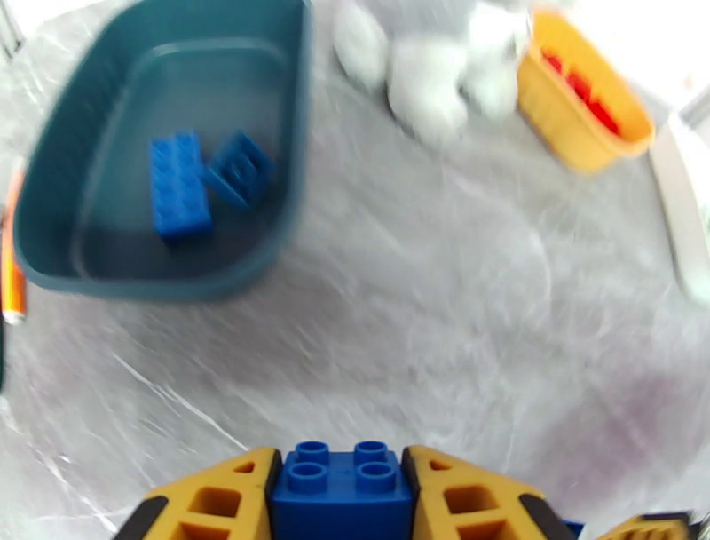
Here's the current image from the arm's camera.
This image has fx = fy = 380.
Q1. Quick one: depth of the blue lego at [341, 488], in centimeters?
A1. It's about 7.0 cm away.

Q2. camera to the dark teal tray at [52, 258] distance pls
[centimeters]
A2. Its depth is about 16.1 cm.

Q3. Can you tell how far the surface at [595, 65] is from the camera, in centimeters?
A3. 29.1 cm from the camera.

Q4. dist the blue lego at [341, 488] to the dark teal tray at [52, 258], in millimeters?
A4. About 197 mm.

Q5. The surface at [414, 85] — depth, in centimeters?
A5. 22.2 cm, roughly.

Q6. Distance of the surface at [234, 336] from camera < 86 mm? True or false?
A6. false

